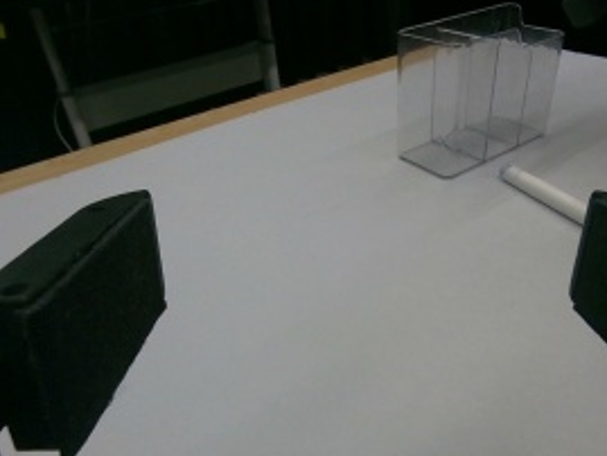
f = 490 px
Measured in 3D, the distance from pixel 585,179 to the organizer seen at 474,91 is 11 cm.
The distance between the camera and the organizer seen at 474,91 comes out to 35 cm.
Pixel 172,193 is at a depth of 41 cm.
The estimated depth of pixel 603,272 from the camera is 9 cm.
The front-to-back separation from pixel 226,312 back to pixel 459,41 is 8 cm.
